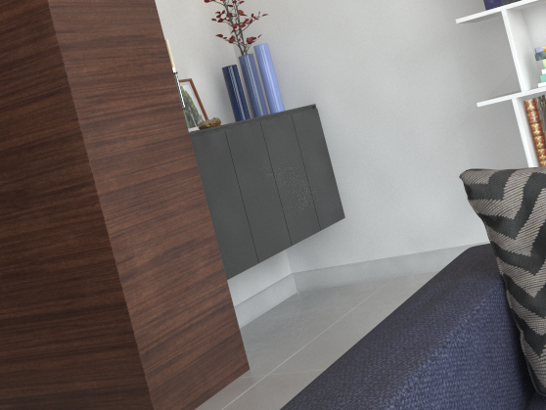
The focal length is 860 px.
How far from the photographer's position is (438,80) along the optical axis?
3.91 m

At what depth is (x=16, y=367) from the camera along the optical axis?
3.11m

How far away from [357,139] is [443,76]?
0.54 meters

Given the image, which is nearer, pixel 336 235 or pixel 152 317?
pixel 152 317

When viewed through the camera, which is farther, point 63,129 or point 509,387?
point 63,129

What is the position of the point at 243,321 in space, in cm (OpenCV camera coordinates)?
(-13, 53, 407)

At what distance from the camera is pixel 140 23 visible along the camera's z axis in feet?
10.2

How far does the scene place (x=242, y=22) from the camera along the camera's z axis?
4.26m

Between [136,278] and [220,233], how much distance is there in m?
0.57

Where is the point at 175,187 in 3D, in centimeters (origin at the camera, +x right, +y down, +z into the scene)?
(-35, -7, 312)

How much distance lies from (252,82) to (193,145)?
0.94 metres

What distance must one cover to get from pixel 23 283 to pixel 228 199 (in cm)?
84

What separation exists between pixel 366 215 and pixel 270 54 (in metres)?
0.92

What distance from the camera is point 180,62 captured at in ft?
13.2

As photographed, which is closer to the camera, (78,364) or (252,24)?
(78,364)

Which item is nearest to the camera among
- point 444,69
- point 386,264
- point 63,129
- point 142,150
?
point 63,129

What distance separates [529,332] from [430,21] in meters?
2.66

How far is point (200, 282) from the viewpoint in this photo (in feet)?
10.3

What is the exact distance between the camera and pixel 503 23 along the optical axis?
12.2 feet

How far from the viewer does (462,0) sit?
378cm

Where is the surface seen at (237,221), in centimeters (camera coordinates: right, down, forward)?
(-14, 6, 347)

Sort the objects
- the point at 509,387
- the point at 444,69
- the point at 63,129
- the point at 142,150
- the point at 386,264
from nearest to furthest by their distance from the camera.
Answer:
the point at 509,387, the point at 63,129, the point at 142,150, the point at 444,69, the point at 386,264

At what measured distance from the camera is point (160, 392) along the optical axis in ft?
9.45
